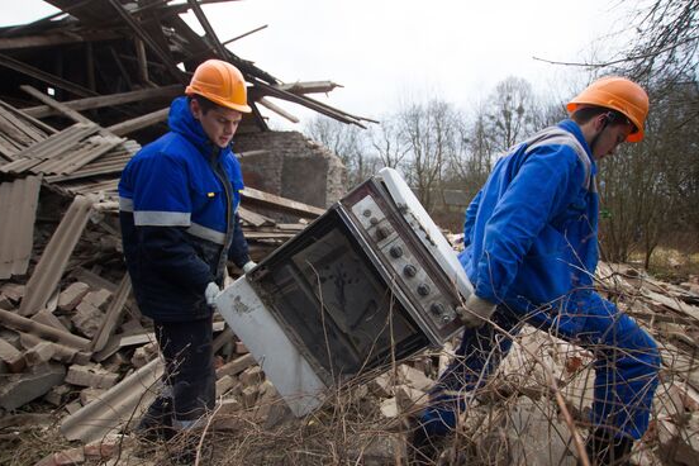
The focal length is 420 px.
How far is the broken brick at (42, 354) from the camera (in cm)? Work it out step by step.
Edge pixels: (24, 356), (55, 348)
True size ≈ 26.5 cm
Apparent size = √((55 - 24)² + (356 - 348)²) = 32 px
Distance from the camera = focal length · true size / apparent size = 420 · 26.5 / 32 = 347.8 cm
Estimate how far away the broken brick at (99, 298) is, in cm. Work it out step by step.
Edge pixels: (87, 293), (109, 301)
True size ≈ 24.4 cm
Apparent size = √((109 - 87)² + (301 - 293)²) = 23 px
Distance from the camera = focal length · true size / apparent size = 420 · 24.4 / 23 = 445.6 cm
